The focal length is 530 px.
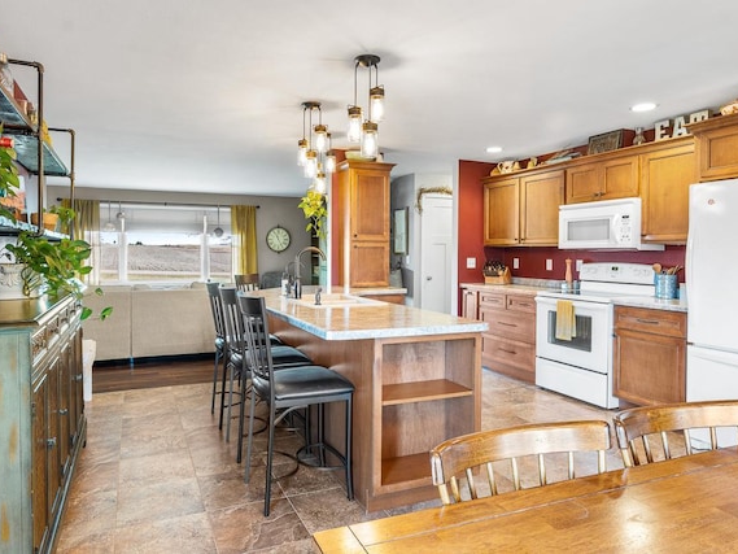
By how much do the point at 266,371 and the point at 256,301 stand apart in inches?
15.3

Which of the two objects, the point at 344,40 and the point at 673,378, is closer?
the point at 344,40

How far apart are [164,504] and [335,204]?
137 inches

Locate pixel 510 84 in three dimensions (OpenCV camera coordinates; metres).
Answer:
(0.90, -1.21, 3.35)

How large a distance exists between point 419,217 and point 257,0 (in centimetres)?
529

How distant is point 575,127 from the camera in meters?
4.45

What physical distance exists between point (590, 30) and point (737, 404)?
190 centimetres

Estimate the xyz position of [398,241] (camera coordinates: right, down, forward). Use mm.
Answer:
(444, -519, 7895)

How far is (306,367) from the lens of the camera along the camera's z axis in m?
2.79

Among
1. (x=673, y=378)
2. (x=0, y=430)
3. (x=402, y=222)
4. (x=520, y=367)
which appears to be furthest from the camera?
(x=402, y=222)

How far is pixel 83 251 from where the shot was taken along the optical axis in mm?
2513

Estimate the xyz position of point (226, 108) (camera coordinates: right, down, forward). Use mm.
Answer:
(-1051, -1243, 3951)

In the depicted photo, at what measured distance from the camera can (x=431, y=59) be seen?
291 centimetres

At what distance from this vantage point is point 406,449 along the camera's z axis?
2.68 m

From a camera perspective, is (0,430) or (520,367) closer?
(0,430)

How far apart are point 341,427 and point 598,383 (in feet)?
7.80

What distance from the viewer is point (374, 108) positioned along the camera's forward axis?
9.05ft

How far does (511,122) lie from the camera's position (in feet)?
14.1

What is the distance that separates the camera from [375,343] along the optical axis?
2.33m

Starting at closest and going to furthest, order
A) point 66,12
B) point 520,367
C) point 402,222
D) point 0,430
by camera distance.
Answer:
point 0,430
point 66,12
point 520,367
point 402,222

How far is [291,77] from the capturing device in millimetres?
3247

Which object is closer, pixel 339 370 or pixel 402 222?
pixel 339 370

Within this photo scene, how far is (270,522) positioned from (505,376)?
11.1 ft
